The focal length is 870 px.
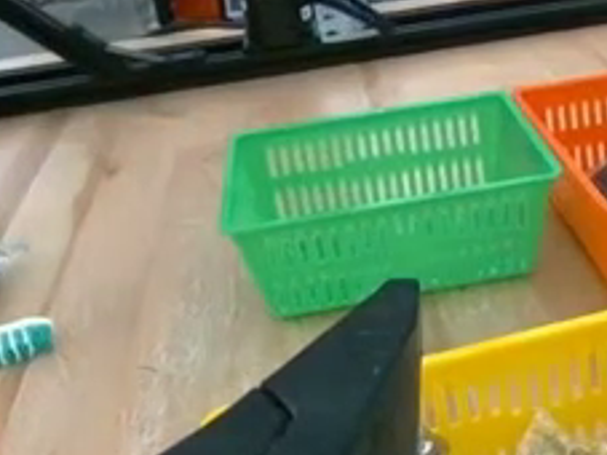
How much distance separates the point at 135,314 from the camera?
0.445m

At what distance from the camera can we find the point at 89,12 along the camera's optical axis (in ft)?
10.242

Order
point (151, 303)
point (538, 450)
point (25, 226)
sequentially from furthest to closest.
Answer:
point (25, 226) > point (151, 303) > point (538, 450)

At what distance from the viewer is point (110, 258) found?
0.500 m

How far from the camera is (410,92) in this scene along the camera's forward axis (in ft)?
2.160

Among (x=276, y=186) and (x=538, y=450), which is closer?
(x=538, y=450)

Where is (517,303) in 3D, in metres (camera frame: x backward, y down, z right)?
(-0.391, 0.035, 0.098)

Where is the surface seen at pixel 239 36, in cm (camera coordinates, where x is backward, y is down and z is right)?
(-77.0, -16.9, -5.4)

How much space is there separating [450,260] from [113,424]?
0.521ft

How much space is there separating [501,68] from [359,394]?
639 mm

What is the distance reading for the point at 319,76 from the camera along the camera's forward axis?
0.719 metres

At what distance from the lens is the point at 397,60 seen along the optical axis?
728 millimetres

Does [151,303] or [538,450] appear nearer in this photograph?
[538,450]

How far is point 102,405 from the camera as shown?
386 millimetres

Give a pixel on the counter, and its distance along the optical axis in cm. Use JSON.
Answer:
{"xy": [116, 282], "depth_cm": 47.5}

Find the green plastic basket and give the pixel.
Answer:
(391, 204)

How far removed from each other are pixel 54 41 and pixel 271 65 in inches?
6.81

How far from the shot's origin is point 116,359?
0.413 meters
